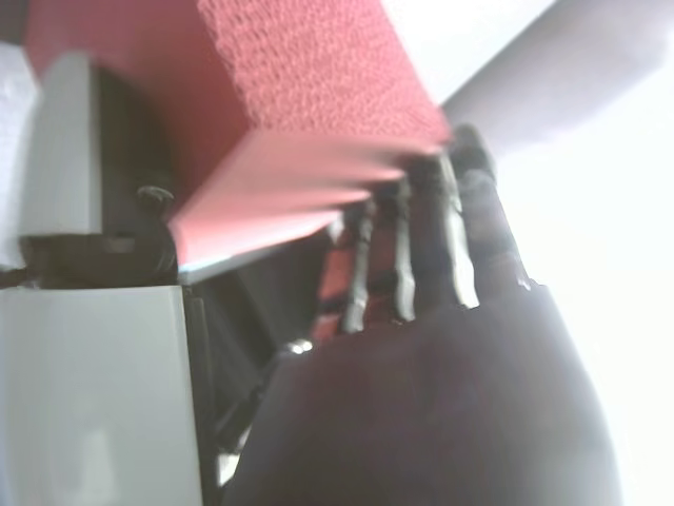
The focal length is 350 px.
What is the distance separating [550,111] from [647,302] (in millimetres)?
242

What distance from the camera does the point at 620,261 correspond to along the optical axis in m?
0.394

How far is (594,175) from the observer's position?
0.373 metres

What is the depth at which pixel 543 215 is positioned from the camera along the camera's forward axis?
431mm

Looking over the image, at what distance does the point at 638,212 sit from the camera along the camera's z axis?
1.189 feet

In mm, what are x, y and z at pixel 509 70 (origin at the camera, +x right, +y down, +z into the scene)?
(162, -217, 376)

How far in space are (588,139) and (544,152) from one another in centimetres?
4.5

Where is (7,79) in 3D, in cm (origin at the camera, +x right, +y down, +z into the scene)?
(-14.3, -7.7, 13.5)

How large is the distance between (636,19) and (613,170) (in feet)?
0.441

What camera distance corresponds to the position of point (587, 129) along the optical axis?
14.04 inches

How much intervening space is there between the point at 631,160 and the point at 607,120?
48mm

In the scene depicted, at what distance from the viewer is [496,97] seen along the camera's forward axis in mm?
401

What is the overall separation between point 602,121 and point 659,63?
61 millimetres

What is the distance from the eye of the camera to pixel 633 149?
341 millimetres

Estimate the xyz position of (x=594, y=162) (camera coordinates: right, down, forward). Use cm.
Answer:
(24.9, -11.3, 36.8)

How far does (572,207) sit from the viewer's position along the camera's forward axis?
0.404 meters

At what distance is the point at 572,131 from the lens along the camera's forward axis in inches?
14.45
